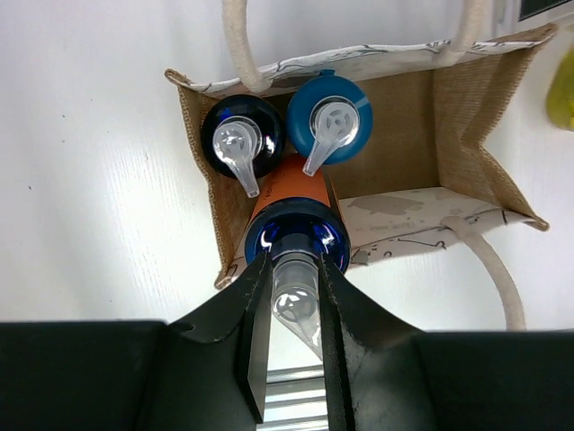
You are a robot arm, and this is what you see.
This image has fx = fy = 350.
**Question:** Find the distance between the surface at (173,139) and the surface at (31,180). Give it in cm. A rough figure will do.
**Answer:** 16 centimeters.

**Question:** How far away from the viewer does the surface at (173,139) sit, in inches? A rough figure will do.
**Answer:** 14 inches.

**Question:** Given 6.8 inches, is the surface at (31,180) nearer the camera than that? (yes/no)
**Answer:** No.

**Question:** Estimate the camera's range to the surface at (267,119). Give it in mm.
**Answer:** 224 millimeters.

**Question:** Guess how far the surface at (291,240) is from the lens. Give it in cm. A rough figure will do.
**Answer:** 16 centimeters.

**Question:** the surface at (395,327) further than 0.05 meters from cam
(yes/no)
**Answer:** Yes.

